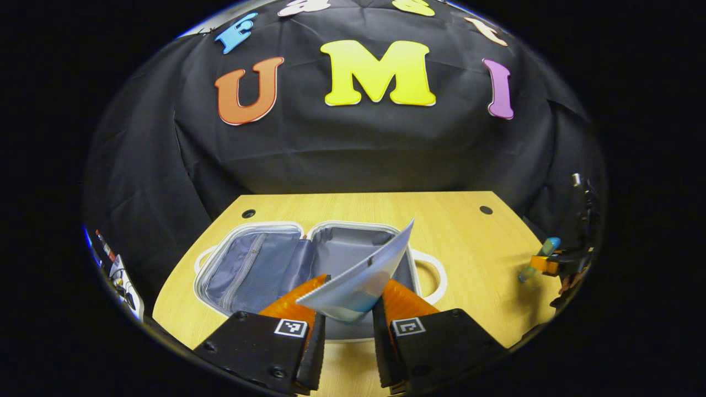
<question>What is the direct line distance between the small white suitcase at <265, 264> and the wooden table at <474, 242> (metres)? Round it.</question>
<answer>0.48</answer>
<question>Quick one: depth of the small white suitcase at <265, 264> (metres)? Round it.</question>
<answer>0.29</answer>
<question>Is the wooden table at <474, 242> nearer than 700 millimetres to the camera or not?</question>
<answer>yep</answer>
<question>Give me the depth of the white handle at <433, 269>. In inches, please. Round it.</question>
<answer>12</answer>
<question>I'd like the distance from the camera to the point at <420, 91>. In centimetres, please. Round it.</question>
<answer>39</answer>
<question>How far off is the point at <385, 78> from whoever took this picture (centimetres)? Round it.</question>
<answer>38</answer>
